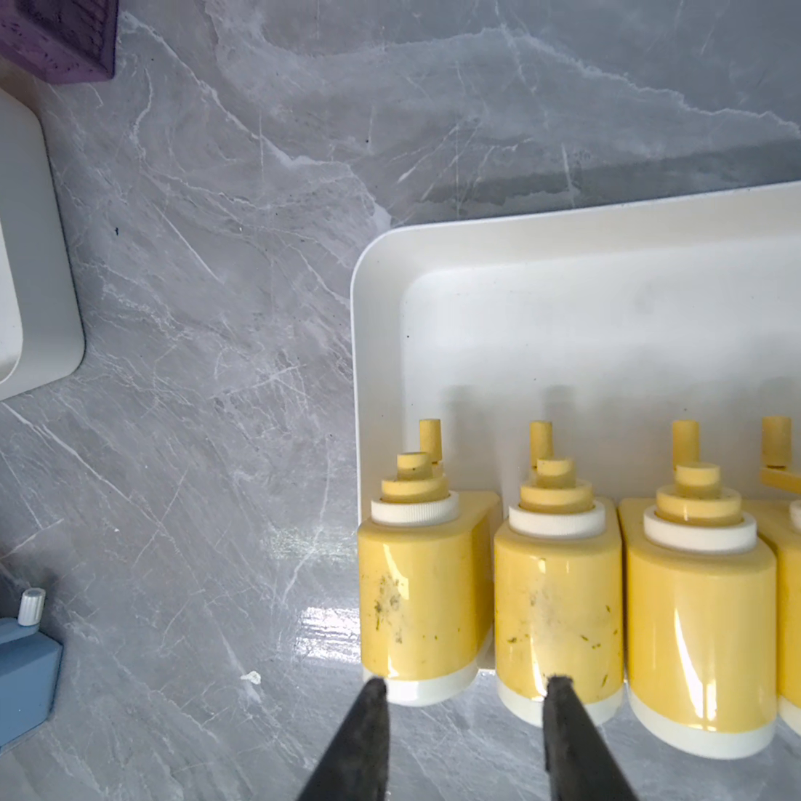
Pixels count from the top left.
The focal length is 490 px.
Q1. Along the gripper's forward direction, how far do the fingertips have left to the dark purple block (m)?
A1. Approximately 0.278 meters

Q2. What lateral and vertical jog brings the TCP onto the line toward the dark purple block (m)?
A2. Left 0.240 meters and up 0.149 meters

